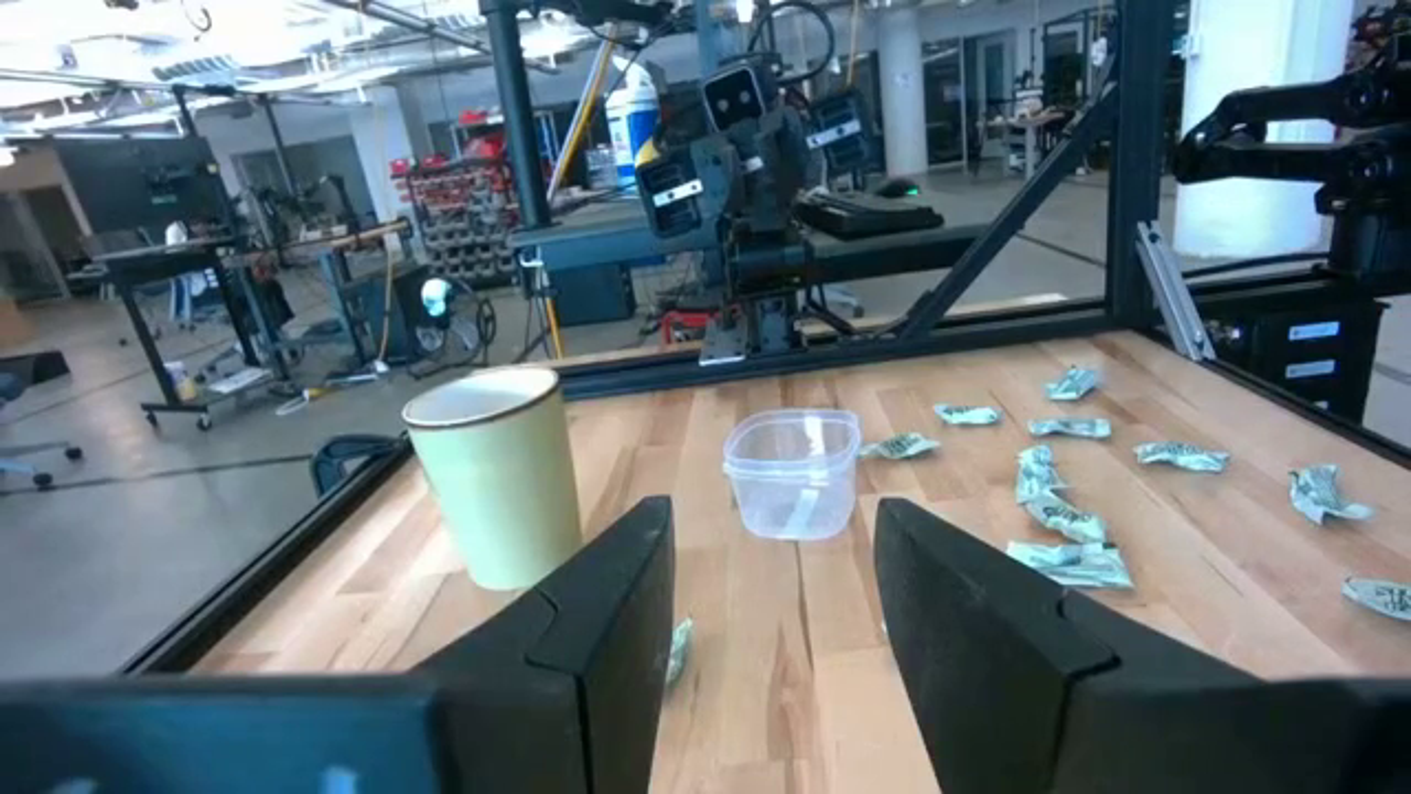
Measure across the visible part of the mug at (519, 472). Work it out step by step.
Actual size ≈ 8.0 cm
Edges: (437, 503), (569, 454)
Apparent size = sqrt((569 - 437)^2 + (503 - 454)^2) = 141 px
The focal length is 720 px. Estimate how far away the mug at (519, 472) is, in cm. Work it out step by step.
Distance from the camera = focal length * actual size / apparent size = 720 * 8.0 / 141 = 40.9 cm
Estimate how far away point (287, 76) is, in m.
3.68
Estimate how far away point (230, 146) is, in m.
3.70
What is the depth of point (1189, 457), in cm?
44.2
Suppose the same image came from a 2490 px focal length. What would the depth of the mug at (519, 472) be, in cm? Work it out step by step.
Distance from the camera = focal length * actual size / apparent size = 2490 * 8.0 / 141 = 141.3 cm
